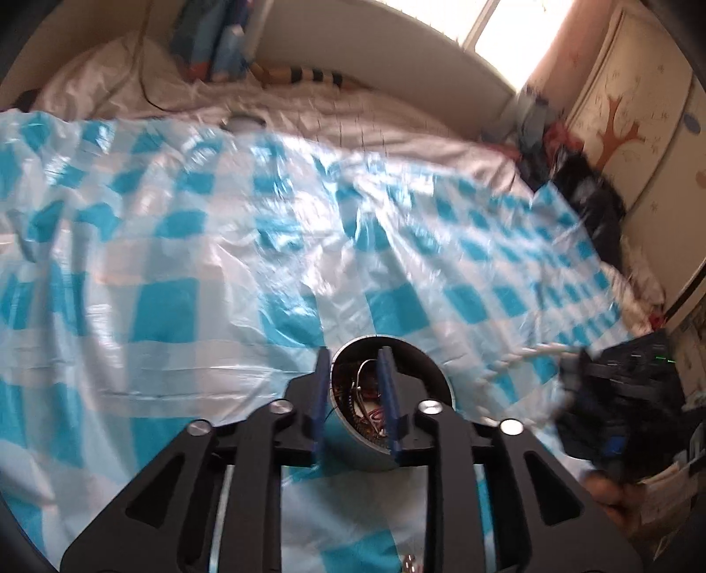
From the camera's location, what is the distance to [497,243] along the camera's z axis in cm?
49.6

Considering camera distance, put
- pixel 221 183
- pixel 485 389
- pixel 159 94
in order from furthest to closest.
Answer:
1. pixel 159 94
2. pixel 221 183
3. pixel 485 389

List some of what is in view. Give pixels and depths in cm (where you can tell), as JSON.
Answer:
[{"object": "bracelet", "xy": [525, 353]}, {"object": "white quilt", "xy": [353, 115], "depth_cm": 67.0}, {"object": "round metal tin", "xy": [352, 444], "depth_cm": 15.0}, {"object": "blue-and-white checked plastic sheet", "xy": [177, 265], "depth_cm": 20.1}]

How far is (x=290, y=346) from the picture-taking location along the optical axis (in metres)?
0.215

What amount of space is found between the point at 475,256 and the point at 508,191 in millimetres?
508

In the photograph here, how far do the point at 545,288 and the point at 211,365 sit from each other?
1.919 feet

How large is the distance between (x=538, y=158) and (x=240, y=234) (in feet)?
4.330

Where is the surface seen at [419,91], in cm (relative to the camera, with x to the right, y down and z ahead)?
(27.8, -78.7, 86.5)

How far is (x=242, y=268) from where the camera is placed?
234mm

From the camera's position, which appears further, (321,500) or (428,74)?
(428,74)

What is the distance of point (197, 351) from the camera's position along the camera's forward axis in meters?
0.170

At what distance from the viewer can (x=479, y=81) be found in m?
0.851

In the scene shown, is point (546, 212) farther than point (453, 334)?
Yes

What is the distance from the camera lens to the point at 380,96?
78.5cm

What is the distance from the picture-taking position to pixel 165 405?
13.8cm

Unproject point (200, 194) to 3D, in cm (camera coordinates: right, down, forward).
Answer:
(-19.3, -11.8, 29.7)

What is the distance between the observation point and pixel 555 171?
704 millimetres

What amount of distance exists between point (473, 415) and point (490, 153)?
941 millimetres
